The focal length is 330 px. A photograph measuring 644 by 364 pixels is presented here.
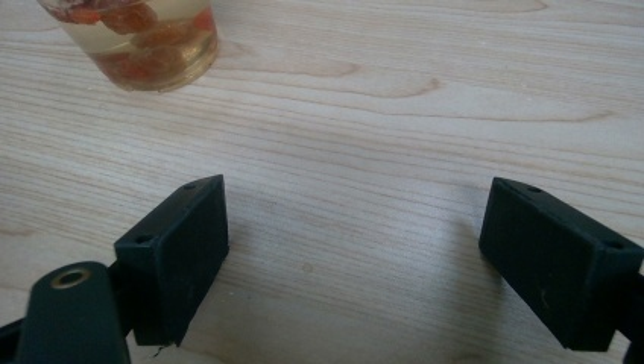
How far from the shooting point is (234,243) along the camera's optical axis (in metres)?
0.103

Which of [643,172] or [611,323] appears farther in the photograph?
[643,172]

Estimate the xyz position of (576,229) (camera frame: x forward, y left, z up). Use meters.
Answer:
(0.062, -0.048, -0.009)

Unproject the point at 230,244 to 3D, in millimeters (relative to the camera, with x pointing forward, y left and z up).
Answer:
(103, 28, -20)

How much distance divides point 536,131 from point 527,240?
0.067 metres

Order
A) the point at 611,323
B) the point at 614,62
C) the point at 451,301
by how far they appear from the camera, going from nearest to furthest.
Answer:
the point at 611,323 < the point at 451,301 < the point at 614,62

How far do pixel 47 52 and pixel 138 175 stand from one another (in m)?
0.082

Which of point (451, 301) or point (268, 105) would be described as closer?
point (451, 301)

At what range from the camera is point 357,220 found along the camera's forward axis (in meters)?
0.106

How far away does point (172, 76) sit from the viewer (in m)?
0.127

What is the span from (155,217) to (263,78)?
0.274 ft

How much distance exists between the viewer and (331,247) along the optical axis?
0.102 meters

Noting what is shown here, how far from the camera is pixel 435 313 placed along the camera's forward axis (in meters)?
0.093

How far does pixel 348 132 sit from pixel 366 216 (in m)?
0.033

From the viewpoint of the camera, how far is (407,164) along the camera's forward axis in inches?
4.53

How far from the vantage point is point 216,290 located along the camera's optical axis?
0.096 metres

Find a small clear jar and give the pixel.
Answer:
[140, 41]

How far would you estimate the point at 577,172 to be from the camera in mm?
113
